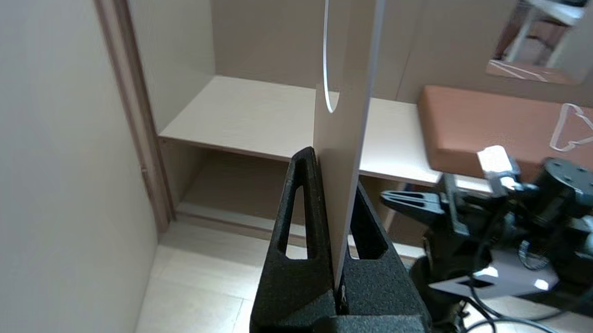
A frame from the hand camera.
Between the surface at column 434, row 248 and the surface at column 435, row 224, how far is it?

Approximately 3.4 centimetres.

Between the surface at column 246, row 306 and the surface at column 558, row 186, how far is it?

Approximately 92.5 centimetres.

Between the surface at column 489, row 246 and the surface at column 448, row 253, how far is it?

Approximately 4.7 centimetres.

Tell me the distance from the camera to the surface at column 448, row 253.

Approximately 40.4 centimetres.

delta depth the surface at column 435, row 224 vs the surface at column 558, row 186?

Approximately 7.8 centimetres.

